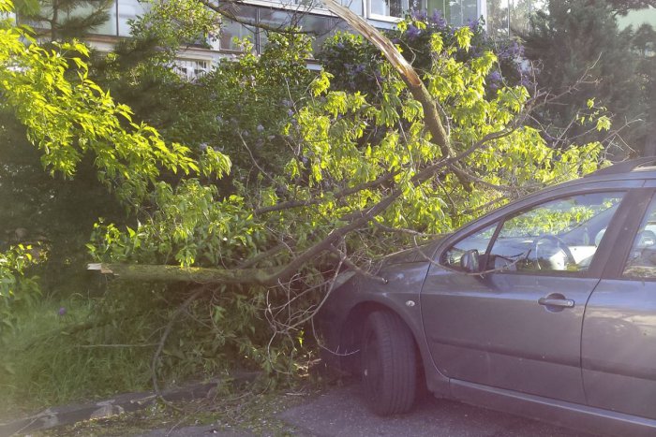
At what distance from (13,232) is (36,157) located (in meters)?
0.84

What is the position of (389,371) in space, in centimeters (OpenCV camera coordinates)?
(39, 98, 438)

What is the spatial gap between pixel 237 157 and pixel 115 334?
137 inches

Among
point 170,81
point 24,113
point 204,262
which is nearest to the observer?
point 24,113

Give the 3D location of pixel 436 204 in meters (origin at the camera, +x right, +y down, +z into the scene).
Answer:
(0.76, -0.10, 4.80)

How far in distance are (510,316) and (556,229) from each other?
59 centimetres

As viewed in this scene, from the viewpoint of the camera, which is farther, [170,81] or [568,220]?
[170,81]

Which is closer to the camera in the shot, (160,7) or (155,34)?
(155,34)

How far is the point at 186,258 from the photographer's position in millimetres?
4820

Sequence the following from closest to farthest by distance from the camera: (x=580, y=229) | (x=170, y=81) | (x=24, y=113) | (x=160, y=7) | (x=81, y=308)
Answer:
(x=580, y=229) → (x=24, y=113) → (x=81, y=308) → (x=170, y=81) → (x=160, y=7)

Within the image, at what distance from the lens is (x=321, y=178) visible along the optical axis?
18.5ft

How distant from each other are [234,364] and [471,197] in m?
2.35

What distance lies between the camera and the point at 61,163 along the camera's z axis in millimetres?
5000

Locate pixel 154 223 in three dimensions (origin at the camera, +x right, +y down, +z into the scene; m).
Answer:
(-1.37, 0.04, 5.41)

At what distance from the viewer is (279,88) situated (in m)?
9.37

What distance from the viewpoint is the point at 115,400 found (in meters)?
4.79

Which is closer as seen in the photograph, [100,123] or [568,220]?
[568,220]

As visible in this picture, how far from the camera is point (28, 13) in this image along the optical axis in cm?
601

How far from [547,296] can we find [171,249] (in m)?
2.93

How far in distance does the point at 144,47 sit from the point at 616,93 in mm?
11991

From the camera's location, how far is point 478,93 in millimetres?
5695

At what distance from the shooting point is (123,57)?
7.24 m

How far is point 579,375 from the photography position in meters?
3.42
